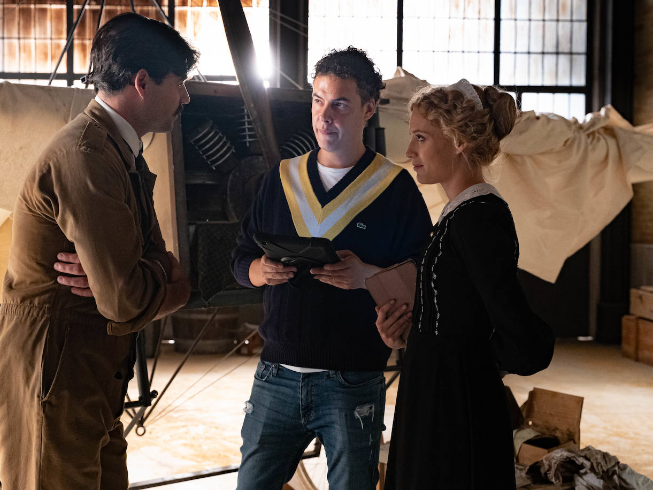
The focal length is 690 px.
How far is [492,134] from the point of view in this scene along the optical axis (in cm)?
147

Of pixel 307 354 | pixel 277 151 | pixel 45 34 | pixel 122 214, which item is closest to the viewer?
pixel 122 214

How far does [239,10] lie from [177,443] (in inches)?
121

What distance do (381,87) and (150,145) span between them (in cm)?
138

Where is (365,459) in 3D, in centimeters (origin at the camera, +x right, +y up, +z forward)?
(9, -53, 170)

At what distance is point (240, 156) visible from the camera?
2.60 m

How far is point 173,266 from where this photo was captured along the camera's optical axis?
166 cm

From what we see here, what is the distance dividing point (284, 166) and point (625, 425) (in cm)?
402

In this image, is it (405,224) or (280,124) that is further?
(280,124)

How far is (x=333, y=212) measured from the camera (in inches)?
69.4

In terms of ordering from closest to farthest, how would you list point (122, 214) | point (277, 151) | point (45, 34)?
1. point (122, 214)
2. point (277, 151)
3. point (45, 34)

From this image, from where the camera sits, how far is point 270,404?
1.72 meters

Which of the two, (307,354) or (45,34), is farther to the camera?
(45,34)

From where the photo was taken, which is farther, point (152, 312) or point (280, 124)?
point (280, 124)

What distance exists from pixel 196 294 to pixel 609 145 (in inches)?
111

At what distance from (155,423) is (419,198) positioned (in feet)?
12.2

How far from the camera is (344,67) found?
5.85 ft

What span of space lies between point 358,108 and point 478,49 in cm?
663

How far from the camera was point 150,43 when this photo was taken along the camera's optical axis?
153 cm

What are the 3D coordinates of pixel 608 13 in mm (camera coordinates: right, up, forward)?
(3239, 2664, 7980)

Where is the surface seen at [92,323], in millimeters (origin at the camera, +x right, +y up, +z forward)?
(-500, -169, 1481)

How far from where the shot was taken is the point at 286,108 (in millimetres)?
2671

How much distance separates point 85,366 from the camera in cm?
146
